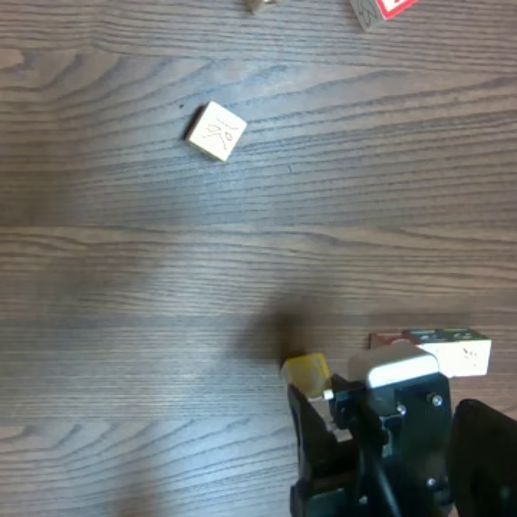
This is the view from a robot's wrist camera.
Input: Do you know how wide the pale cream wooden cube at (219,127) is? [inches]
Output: around 1.1 inches
